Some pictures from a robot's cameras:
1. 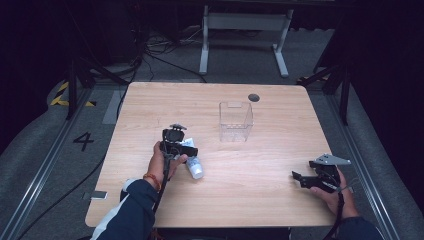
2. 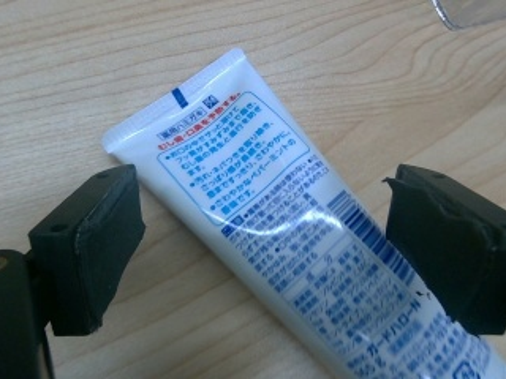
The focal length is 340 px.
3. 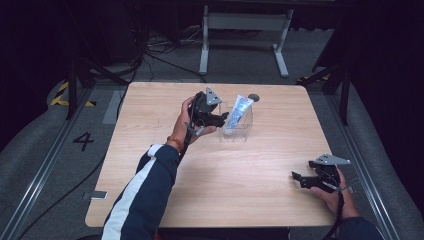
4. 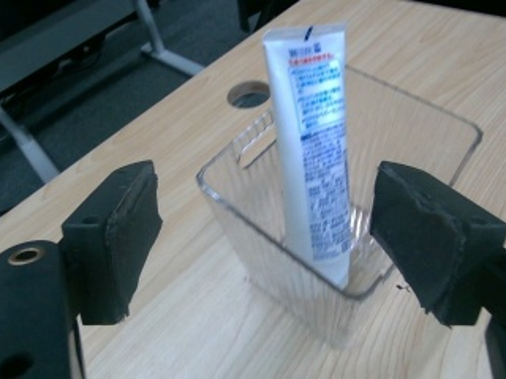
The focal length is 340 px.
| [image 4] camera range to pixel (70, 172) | 34.8 centimeters |
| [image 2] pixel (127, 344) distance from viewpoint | 10.8 centimeters |
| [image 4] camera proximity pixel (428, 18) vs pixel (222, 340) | pixel (222, 340) |
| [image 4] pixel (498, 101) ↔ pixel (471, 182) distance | 10.3 centimeters |
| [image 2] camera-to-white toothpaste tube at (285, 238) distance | 9.7 centimeters |
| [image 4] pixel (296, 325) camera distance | 22.4 centimeters |
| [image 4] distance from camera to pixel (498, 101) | 31.7 centimeters |
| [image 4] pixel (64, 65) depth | 179.4 centimeters |
